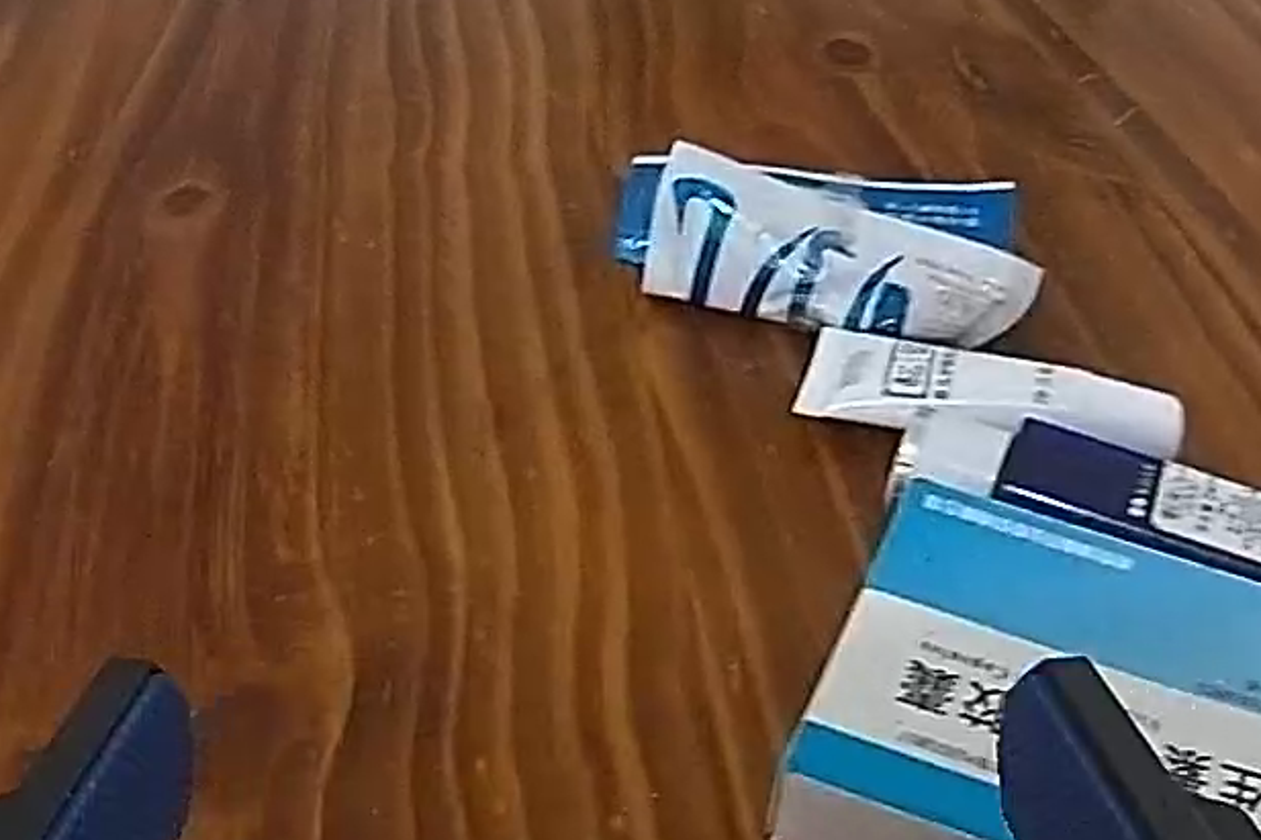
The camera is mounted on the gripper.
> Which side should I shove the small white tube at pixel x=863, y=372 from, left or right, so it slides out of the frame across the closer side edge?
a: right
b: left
b
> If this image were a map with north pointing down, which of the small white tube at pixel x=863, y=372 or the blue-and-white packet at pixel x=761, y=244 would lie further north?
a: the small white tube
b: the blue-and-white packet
a
